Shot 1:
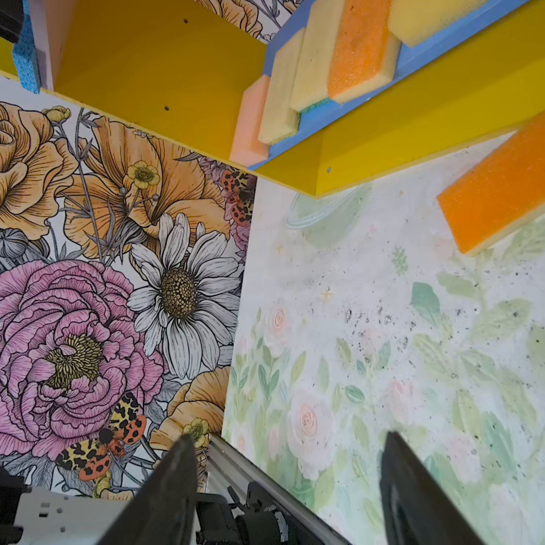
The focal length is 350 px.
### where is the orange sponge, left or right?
right

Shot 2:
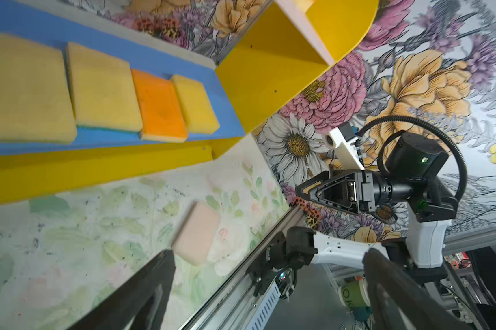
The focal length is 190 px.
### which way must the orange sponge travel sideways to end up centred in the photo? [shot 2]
right

